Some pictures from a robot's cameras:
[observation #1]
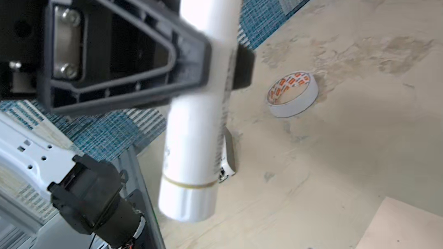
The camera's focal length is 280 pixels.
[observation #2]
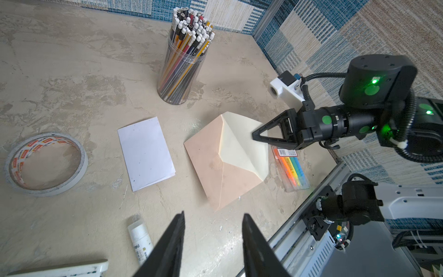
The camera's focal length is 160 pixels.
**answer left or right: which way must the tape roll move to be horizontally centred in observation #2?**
Right.

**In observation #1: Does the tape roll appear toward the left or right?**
Right.

